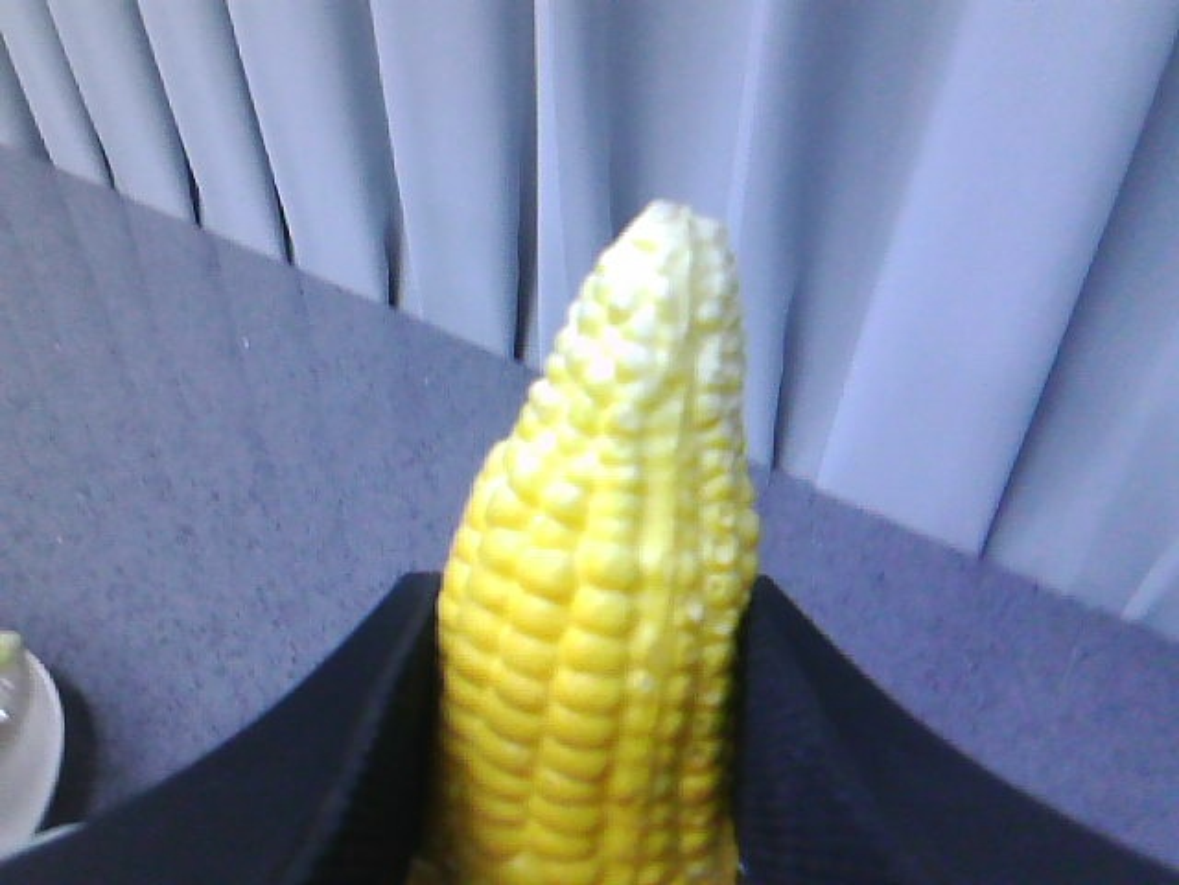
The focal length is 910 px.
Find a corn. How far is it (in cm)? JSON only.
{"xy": [603, 563], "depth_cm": 9.2}
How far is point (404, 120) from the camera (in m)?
0.618
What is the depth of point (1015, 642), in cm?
49.3
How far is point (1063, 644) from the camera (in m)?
0.493
